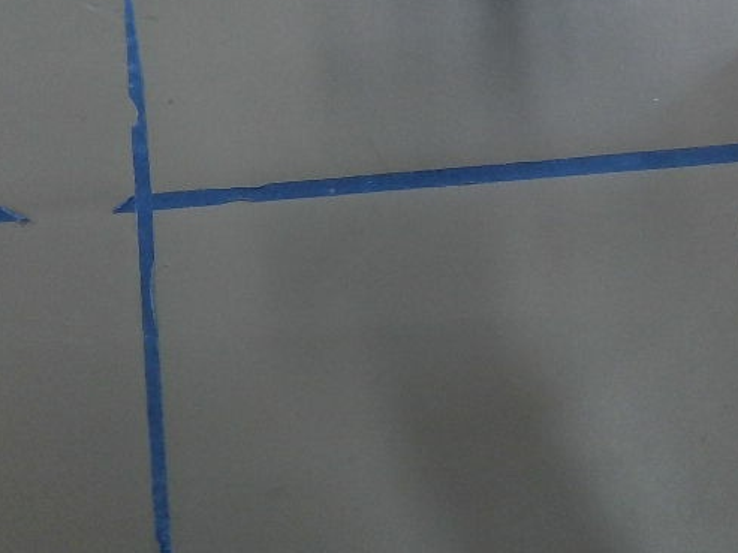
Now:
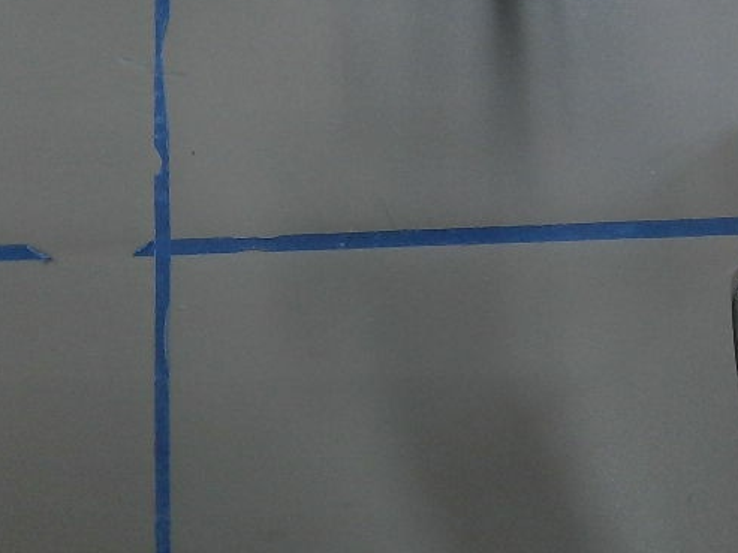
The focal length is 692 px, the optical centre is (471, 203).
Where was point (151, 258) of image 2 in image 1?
[133, 214]
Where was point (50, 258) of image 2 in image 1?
[26, 220]
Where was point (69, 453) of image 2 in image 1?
[59, 419]
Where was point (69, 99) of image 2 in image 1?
[36, 50]
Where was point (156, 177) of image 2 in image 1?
[133, 129]
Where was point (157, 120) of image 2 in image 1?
[131, 68]
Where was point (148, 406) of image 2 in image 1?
[139, 368]
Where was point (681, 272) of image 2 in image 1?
[690, 203]
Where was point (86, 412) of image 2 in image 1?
[74, 377]
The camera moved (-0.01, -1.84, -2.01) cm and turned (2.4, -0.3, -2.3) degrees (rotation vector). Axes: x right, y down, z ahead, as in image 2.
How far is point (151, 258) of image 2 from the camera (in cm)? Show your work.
Match in image 1: (133, 214)
Lens distortion: small
With the camera's turn undone = (133, 214) rotated by (-2.4, 0.3, 2.3) degrees = (136, 229)
Parallax in y = 229 - 258 = -29 px
Pixels from centre = 229 - 203 = 26 px
Depth = (focal length × move down - pixels from centre × move ahead) / parallax = (692 × (-1.84) - 26 × (-2.01)) / (-29) = (-1273.28 - (-52.26)) / (-29) = -1221.02 / (-29) = 42.1 cm
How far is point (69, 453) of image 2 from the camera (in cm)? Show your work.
Match in image 1: (59, 419)
Lens distortion: small
With the camera's turn undone = (59, 419) rotated by (-2.4, 0.3, 2.3) degrees = (49, 434)
Parallax in x = 49 - 69 = -20 px
Pixels from centre = 49 - 471 = -422 px
Depth = (focal length × move right - pixels from centre × move ahead) / parallax = (692 × (-0.01) - (-422) × (-2.01)) / (-20) = (-6.92 - 848.22) / (-20) = -855.14 / (-20) = 42.8 cm
